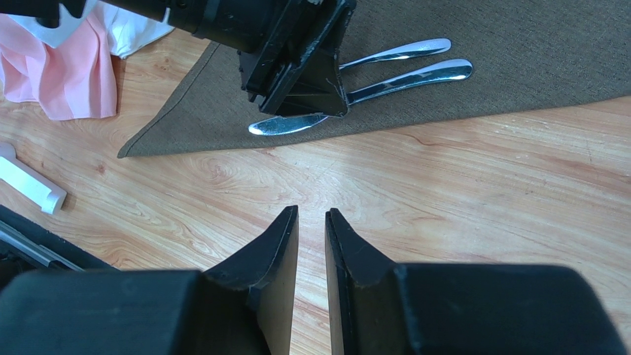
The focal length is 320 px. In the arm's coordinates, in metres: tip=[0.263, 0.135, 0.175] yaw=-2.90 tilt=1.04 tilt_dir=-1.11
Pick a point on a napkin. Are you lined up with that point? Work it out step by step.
Napkin: pixel (518, 45)
Where the gripper would land if it went straight down: (371, 213)
Error right in the image ≈ 0.129 m
Error up in the image ≈ 0.138 m
Image right, in the arm's axes = (cos(yaw), sin(yaw)) = (cos(-2.90), sin(-2.90)) = (-0.971, -0.239)
Image up, in the arm's axes = (-sin(yaw), cos(yaw)) = (0.239, -0.971)
Move = error right · image right + error up · image up = 0.129 · (-0.971, -0.239) + 0.138 · (0.239, -0.971) = (-0.092, -0.165) m
Target = tip + move = (0.263, 0.135) + (-0.092, -0.165) = (0.171, -0.030) m
Length of the move = √((-0.092)² + (-0.165)²) = 0.189 m
Lined up (within 0.02 m)? 0.189 ≥ 0.02, so no
